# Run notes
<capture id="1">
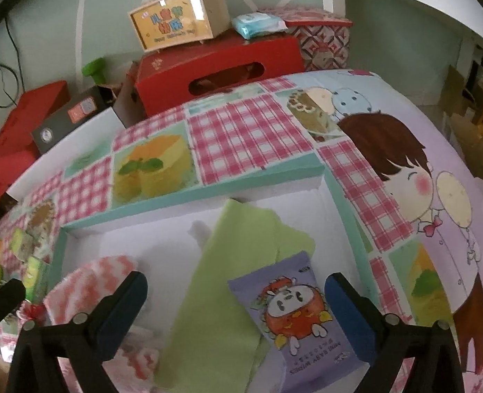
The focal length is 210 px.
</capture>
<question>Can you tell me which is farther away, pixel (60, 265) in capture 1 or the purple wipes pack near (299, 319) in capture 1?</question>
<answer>pixel (60, 265) in capture 1</answer>
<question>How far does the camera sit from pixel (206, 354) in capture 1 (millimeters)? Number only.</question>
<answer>122</answer>
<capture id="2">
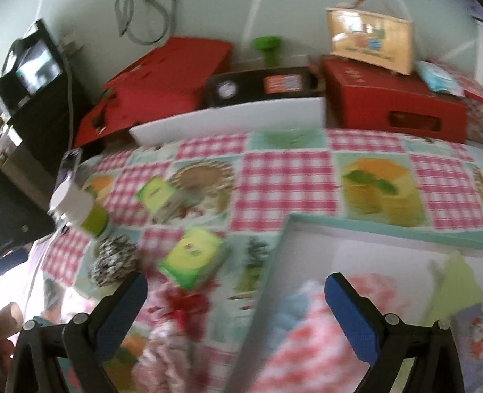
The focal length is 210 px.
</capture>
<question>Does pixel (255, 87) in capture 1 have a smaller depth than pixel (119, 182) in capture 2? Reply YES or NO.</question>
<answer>YES</answer>
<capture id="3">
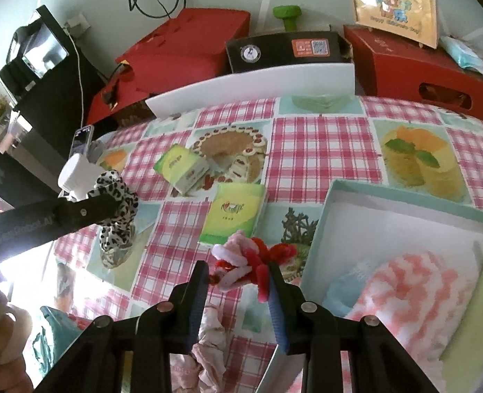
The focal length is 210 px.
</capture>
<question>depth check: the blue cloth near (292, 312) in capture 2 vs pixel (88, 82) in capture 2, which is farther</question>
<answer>pixel (88, 82) in capture 2</answer>
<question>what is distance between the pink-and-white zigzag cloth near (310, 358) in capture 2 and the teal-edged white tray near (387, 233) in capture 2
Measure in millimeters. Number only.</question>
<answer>130</answer>
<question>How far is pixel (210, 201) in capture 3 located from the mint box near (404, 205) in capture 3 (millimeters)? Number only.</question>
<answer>192</answer>
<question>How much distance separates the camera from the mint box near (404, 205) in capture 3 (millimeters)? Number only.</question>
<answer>142</answer>
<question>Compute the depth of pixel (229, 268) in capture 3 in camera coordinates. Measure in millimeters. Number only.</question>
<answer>122</answer>
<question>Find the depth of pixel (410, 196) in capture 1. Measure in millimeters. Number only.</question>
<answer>161</answer>
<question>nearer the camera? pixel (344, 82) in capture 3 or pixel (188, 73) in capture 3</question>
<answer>pixel (344, 82) in capture 3</answer>
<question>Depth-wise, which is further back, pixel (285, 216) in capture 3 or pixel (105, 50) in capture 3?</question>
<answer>pixel (105, 50) in capture 3</answer>
